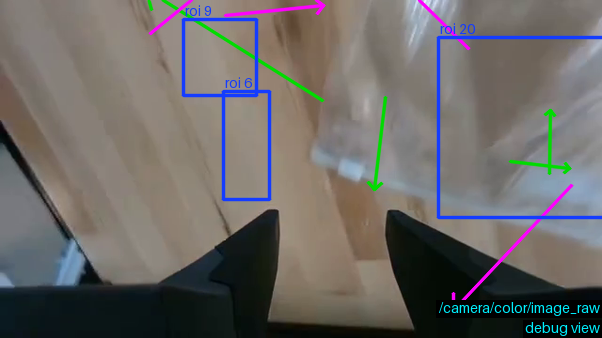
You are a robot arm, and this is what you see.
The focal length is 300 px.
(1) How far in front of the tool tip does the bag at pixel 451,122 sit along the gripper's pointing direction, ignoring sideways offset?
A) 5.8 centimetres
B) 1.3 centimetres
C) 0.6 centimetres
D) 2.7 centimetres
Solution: A
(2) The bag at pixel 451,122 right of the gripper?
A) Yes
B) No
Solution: A
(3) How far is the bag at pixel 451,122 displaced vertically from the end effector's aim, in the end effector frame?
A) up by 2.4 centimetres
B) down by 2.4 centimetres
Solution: A
